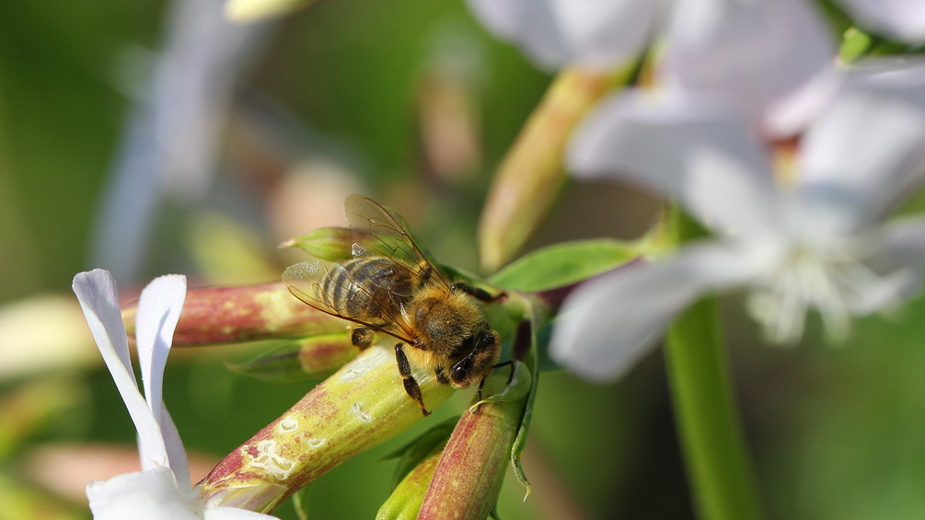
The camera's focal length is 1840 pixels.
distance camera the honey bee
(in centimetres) 11.7 cm
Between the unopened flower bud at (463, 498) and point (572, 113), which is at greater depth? point (572, 113)
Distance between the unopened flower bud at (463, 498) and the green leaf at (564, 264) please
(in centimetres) 2.2 cm
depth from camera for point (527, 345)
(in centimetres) 11.5 cm
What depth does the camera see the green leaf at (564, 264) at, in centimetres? 12.0 cm
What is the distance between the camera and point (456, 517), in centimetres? 10.3 cm
